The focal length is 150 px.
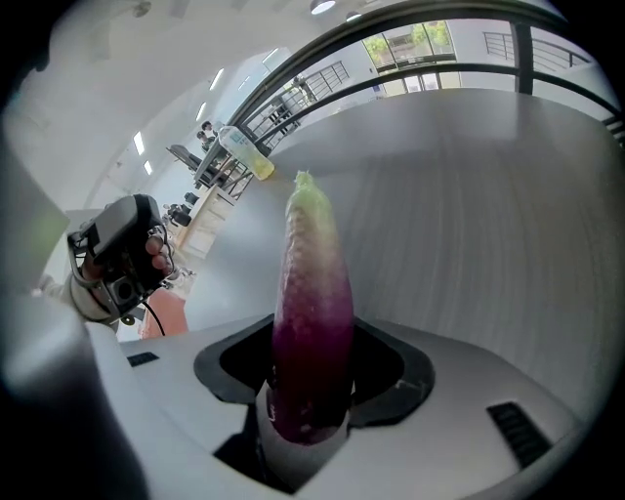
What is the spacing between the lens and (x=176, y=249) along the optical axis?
129.6cm

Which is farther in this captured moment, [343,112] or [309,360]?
[343,112]

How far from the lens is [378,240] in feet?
0.474

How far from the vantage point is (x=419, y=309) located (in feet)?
0.314

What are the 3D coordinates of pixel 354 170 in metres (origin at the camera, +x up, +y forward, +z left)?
(0.119, 0.218, -0.067)

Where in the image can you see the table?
[488, 226]

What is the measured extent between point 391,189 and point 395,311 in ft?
0.453

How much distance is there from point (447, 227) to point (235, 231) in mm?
420

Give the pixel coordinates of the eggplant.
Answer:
(313, 321)

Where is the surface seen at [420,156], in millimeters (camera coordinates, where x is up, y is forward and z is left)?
(120, 158, -148)

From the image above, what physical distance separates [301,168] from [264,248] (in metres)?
0.208

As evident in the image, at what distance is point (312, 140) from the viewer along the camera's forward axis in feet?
1.250

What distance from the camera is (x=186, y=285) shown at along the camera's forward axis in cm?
312.7

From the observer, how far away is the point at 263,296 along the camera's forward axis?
200 millimetres

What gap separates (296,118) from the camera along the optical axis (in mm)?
605

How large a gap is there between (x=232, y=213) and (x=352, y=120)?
45.8cm

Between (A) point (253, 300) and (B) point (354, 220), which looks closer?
(B) point (354, 220)

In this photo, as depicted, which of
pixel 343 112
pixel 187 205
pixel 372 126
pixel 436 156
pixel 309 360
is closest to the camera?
pixel 309 360

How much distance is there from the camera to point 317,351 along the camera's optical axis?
0.062 m
